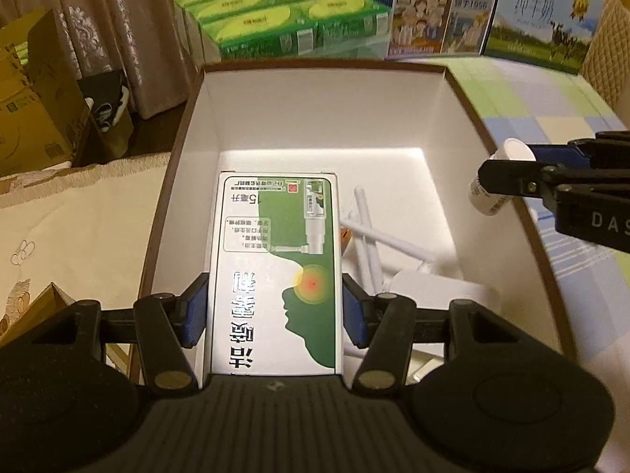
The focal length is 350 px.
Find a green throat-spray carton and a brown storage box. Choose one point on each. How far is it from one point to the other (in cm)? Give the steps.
Green throat-spray carton: at (276, 272), depth ≈ 13.2 cm
Brown storage box: at (327, 67), depth ≈ 31.3 cm
Difference across the image ≈ 15.9 cm
Depth difference = 31.3 − 13.2 = 18.1 cm
Distance = √(difference across the image² + depth difference²) = √(15.9² + 18.1²) = 24.1 cm
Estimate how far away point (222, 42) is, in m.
0.377
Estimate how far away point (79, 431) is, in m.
0.041
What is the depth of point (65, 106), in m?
0.861
